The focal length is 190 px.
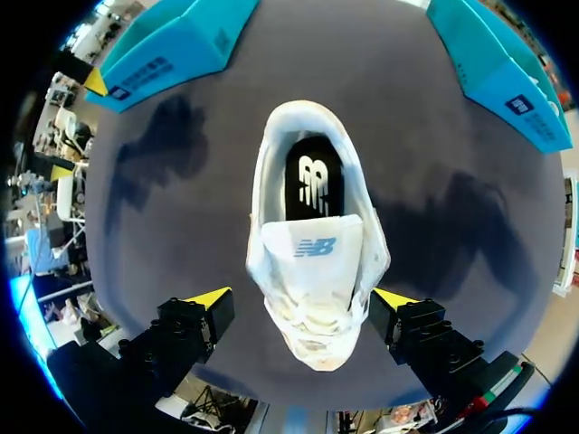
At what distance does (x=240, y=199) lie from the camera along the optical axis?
0.23 meters

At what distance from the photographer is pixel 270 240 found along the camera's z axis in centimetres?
12.0

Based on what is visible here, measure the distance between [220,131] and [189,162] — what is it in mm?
66

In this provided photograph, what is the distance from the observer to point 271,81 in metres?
0.22

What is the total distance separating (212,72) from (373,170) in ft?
1.01

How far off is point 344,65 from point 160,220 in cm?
37.7

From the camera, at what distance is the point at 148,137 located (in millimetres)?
249

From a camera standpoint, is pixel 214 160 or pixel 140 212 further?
pixel 140 212

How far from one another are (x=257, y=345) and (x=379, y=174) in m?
0.31

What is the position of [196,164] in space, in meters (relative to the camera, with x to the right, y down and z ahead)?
(-0.154, -0.085, 0.239)

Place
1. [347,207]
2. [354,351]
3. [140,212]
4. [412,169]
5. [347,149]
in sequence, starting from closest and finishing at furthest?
[347,149] → [347,207] → [412,169] → [354,351] → [140,212]

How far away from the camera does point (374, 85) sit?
0.20 metres

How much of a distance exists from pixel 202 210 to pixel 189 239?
5.1 cm

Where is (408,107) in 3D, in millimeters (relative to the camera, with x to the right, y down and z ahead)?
(146, -159, 197)

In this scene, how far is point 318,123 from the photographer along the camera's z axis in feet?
0.37

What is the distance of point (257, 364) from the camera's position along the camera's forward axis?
0.843 feet

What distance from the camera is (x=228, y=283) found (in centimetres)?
24.7

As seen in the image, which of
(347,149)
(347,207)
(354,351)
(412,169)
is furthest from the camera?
(354,351)

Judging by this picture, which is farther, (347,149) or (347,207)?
(347,207)

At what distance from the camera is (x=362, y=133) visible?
210mm

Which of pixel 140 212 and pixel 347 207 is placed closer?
pixel 347 207

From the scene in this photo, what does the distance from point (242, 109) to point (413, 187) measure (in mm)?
253

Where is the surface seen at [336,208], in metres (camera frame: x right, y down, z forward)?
(0.032, -0.013, 0.175)
